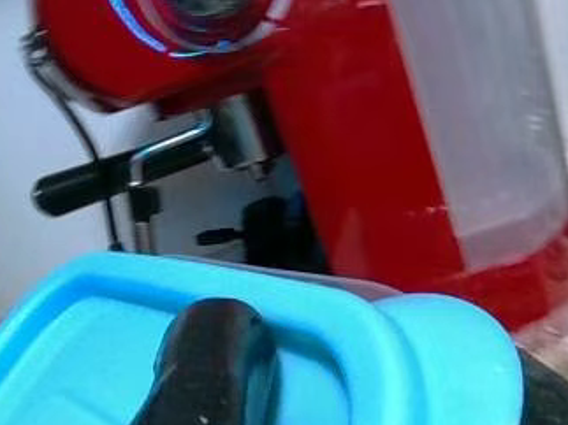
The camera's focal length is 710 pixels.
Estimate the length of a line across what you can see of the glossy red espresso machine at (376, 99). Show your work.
Real size ≈ 24.3 cm
Edge pixels: (80, 99), (551, 99)
Size in the image = 551 - 80 = 471 px
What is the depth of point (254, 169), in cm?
43.0
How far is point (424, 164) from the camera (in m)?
0.339
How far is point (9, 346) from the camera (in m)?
0.168
